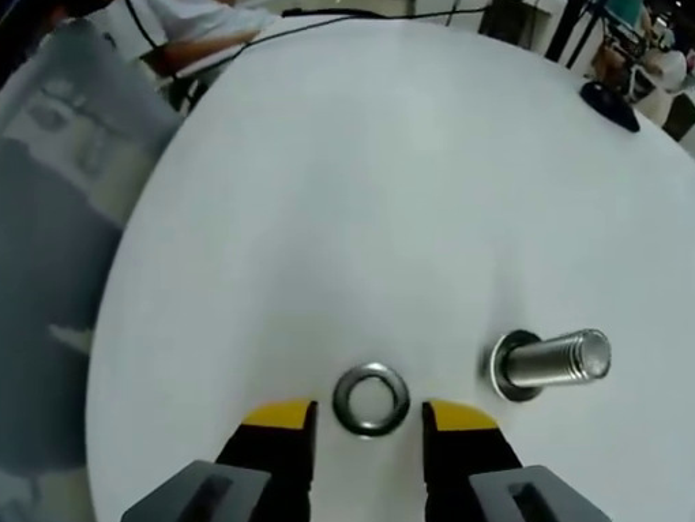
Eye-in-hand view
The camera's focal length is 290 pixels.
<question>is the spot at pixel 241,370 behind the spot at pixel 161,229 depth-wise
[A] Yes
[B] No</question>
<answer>[B] No</answer>
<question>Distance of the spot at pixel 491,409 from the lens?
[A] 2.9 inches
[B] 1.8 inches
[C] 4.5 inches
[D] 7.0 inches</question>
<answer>[C] 4.5 inches</answer>
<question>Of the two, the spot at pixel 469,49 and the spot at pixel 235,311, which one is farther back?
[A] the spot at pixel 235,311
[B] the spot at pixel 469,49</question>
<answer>[B] the spot at pixel 469,49</answer>
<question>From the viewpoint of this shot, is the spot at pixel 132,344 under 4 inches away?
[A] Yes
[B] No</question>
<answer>[B] No</answer>
